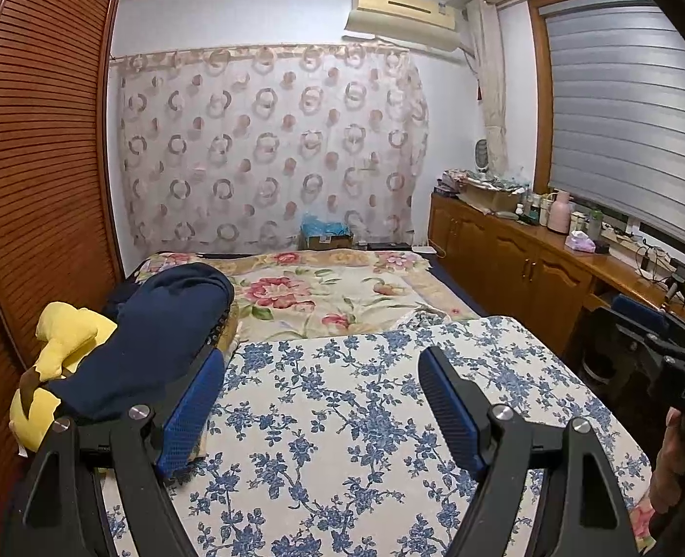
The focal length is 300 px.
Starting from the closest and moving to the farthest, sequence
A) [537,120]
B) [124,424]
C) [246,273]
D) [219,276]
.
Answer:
[124,424], [219,276], [246,273], [537,120]

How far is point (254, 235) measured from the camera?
6.735ft

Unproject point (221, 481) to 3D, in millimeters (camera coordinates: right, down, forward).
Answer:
(-110, 192, 222)

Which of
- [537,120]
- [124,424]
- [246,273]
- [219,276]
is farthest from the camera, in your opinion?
[537,120]

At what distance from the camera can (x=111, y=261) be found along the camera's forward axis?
101.7 centimetres

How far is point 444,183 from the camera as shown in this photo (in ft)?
6.736

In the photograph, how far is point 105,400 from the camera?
0.201 meters

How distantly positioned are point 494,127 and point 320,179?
132.2cm

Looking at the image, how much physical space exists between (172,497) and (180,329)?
0.591ft

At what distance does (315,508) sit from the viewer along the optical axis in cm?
21.2

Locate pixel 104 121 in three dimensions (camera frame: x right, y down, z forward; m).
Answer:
(-0.953, -0.647, 0.827)

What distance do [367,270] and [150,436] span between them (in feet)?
4.336

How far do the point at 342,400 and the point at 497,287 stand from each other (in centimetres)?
154.8

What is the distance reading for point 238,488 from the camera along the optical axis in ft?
0.721

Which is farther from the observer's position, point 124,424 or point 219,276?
point 219,276

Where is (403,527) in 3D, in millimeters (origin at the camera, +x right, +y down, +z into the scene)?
(58, 217, 196)

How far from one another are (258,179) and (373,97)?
98.8 cm

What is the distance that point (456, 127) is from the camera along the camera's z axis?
6.720 ft

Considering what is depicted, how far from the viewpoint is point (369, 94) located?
1.827m

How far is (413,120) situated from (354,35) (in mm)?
769

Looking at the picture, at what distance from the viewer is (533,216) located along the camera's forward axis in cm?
156.7

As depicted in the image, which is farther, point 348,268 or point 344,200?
point 344,200
